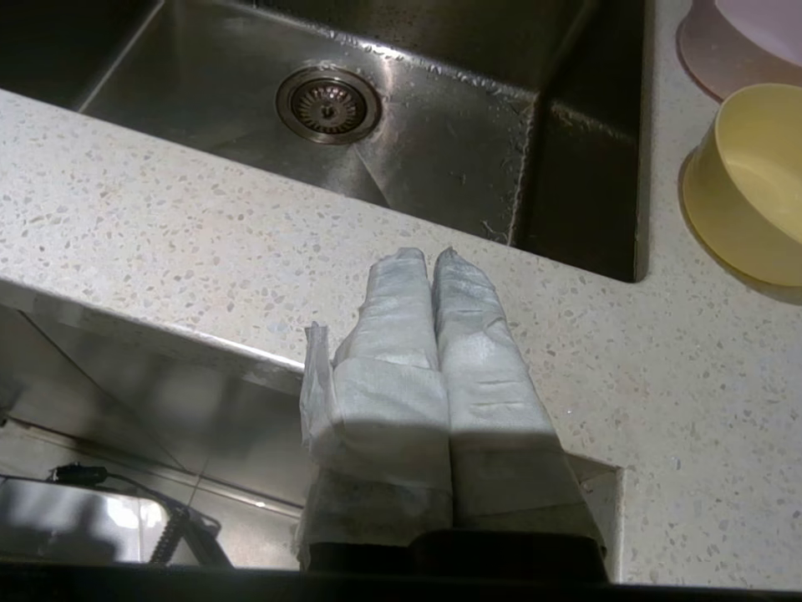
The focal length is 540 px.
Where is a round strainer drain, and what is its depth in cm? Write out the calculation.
Location: (326, 99)
Edge pixels: (276, 105), (378, 105)
Size in pixels = 378 - 276 = 102 px
True size ≈ 11.4 cm
Distance = focal length × true size / size in pixels = 540 × 11.4 / 102 = 60.4 cm
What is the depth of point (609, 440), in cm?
24.4
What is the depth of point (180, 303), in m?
0.246
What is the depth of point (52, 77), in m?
0.497
